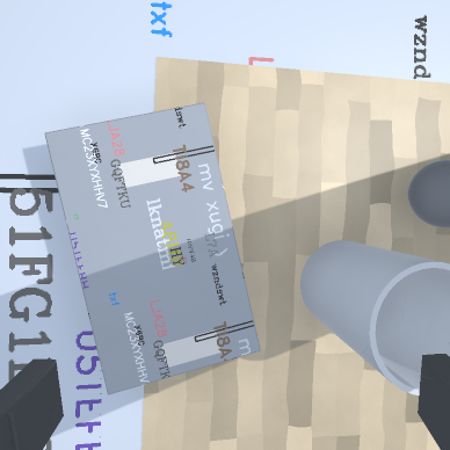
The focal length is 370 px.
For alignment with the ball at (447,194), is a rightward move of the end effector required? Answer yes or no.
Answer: yes
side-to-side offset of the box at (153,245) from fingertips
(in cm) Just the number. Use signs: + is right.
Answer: -5.3
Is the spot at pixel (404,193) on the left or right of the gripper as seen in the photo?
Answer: right
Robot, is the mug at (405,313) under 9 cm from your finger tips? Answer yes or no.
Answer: no
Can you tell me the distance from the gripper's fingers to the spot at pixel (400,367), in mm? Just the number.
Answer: 147
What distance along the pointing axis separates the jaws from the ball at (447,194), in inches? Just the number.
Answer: 6.2
